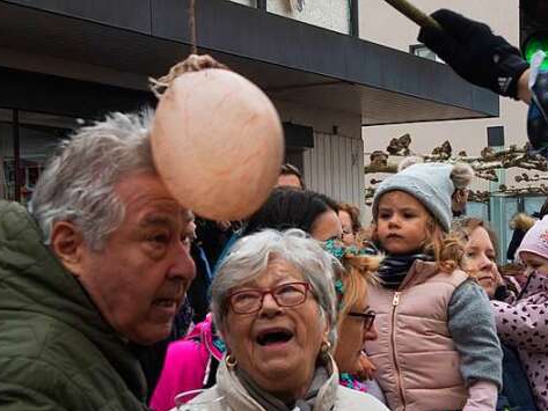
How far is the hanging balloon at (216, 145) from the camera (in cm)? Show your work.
Endpoints: (216, 67), (216, 221)
Physical span ≈ 23.0 cm
Apparent span = 221 - 67 = 154 px
Focal length ≈ 1160 px
Distance from the camera = focal length * physical span / apparent span = 1160 * 23.0 / 154 = 173.2 cm
